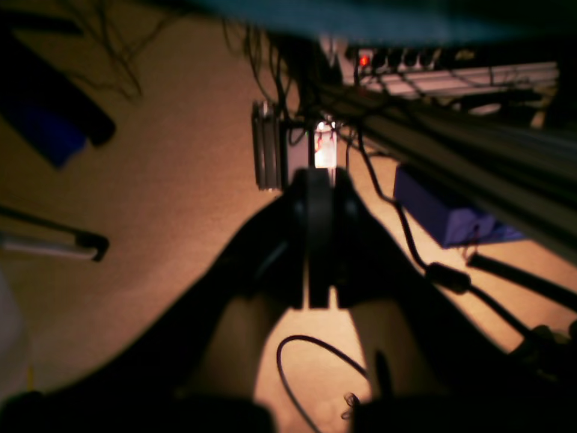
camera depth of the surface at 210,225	0.969m
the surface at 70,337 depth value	1.087m
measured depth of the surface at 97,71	0.781m
